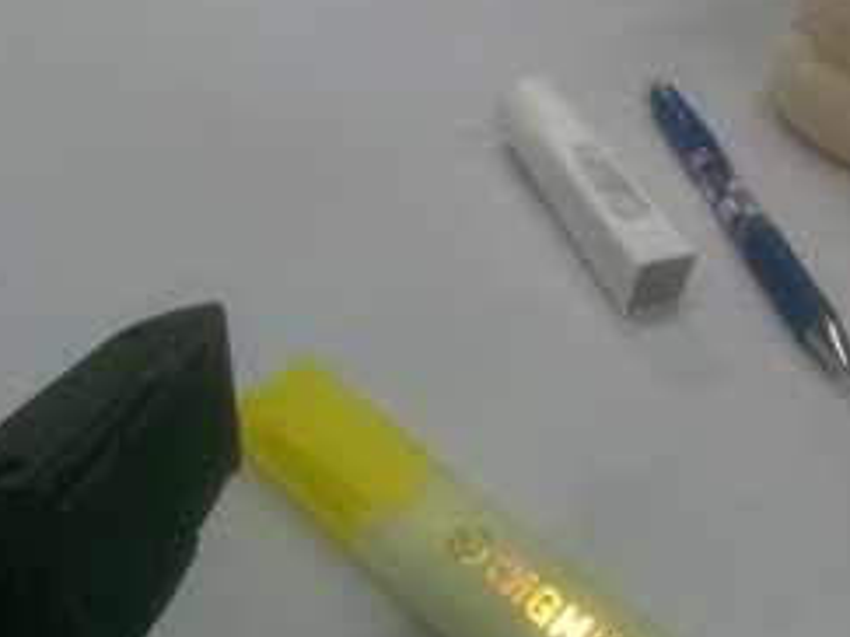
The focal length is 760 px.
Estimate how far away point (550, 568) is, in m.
0.133
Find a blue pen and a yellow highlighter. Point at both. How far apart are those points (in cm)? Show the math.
Blue pen: pixel (802, 306), depth ≈ 20.2 cm
Yellow highlighter: pixel (550, 635), depth ≈ 12.4 cm
Offset across the image ≈ 9.0 cm
Depth offset = 20.2 - 12.4 = 7.8 cm
Distance = sqrt(offset across the image^2 + depth offset^2) = sqrt(9.0^2 + 7.8^2) = 11.9 cm
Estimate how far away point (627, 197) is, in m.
0.209
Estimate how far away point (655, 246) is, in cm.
19.7
